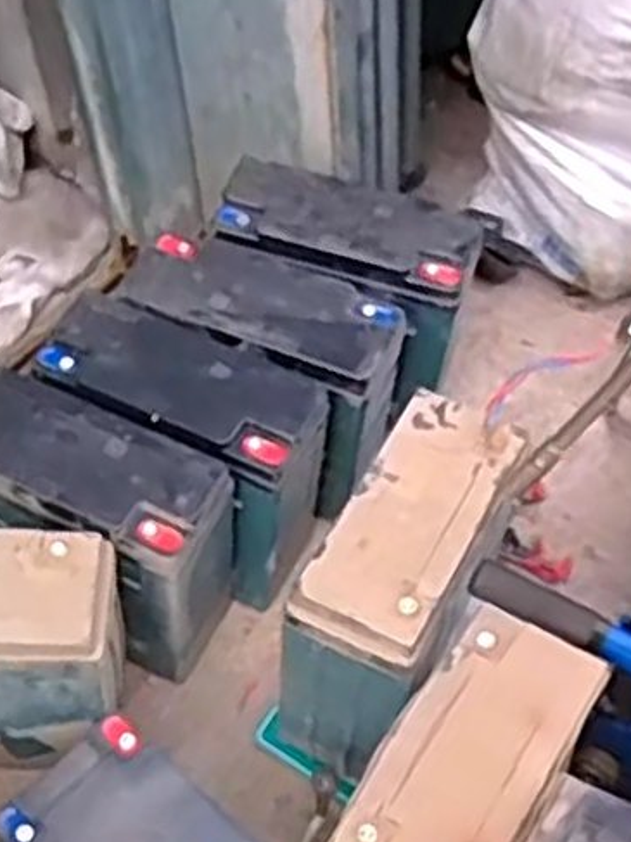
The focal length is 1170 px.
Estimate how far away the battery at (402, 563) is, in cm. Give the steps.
Edges: (473, 409), (302, 751)
Actual size ~ 22.9 cm
Apparent size = sqrt((473 - 302)**2 + (751 - 409)**2) = 382 px
Distance = focal length * actual size / apparent size = 1170 * 22.9 / 382 = 70.1 cm
